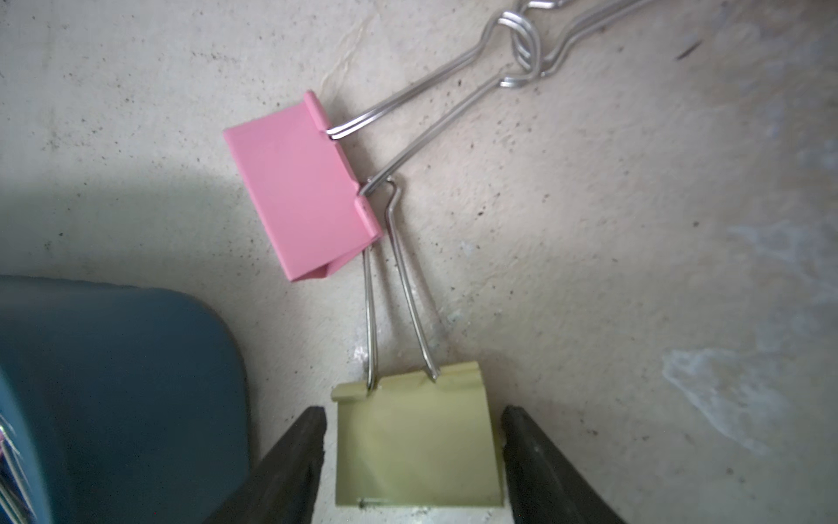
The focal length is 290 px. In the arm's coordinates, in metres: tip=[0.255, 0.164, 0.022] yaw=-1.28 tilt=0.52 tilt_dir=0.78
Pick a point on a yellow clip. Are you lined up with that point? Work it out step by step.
Yellow clip: at (417, 448)
Spot straight below the gripper: (416, 428)
Error right in the image ≈ 0.001 m
Error up in the image ≈ -0.002 m
Image right, in the arm's axes = (cos(yaw), sin(yaw)) = (cos(-1.28), sin(-1.28)) = (0.287, -0.958)
Image up, in the arm's axes = (-sin(yaw), cos(yaw)) = (0.958, 0.287)
Move = error right × image right + error up × image up = 0.001 × (0.287, -0.958) + (-0.002) × (0.958, 0.287) = (-0.002, -0.002) m
New position = tip + move = (0.255, 0.164) + (-0.002, -0.002) = (0.253, 0.162) m
Distance to move = √((-0.002)² + (-0.002)²) = 0.003 m
Lined up (within 0.02 m)? 0.003 < 0.02, so yes
